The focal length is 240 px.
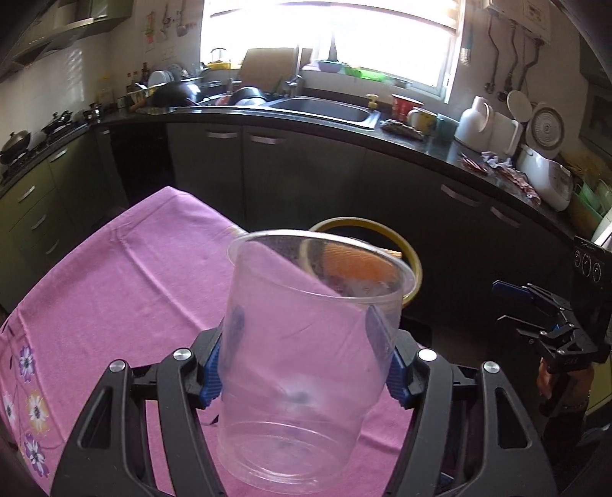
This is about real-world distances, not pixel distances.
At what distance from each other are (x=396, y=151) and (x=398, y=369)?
0.619m

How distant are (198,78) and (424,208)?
4.532ft

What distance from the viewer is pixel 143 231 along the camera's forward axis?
333 millimetres

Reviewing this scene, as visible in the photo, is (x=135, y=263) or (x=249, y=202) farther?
(x=249, y=202)

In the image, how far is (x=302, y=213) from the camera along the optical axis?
32.65 inches

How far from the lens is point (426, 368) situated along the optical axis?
0.066 meters

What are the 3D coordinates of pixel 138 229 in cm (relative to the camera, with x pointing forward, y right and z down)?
(33.2, -28.5, -3.5)

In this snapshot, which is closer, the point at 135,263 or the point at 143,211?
the point at 135,263

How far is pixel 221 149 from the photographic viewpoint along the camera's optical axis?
0.764 metres

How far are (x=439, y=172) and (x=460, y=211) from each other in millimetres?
144

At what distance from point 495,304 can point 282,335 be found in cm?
109.5

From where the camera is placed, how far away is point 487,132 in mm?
666

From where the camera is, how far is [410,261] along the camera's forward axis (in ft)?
1.424

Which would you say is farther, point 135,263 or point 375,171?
point 375,171

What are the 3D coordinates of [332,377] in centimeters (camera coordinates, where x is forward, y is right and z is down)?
(6.4, 0.9, 3.9)

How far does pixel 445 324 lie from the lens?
3.085 ft

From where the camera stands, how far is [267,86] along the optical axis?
0.945 meters
